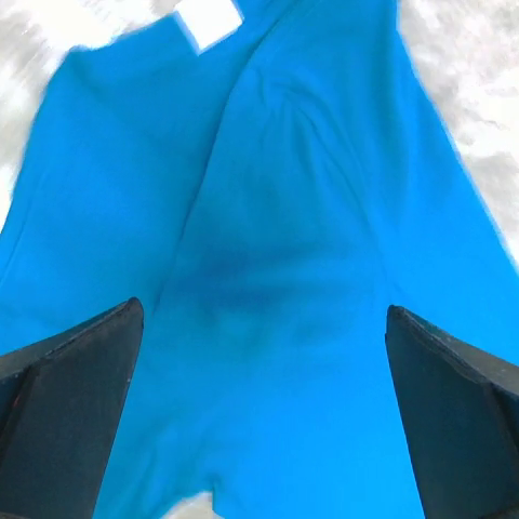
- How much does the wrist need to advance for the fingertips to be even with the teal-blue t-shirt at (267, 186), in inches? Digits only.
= 4.8
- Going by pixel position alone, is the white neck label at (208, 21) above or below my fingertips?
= above
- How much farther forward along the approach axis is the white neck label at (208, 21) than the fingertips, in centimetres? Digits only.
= 16.1
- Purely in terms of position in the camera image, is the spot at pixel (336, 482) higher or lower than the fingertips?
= lower
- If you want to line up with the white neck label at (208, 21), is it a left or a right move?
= left
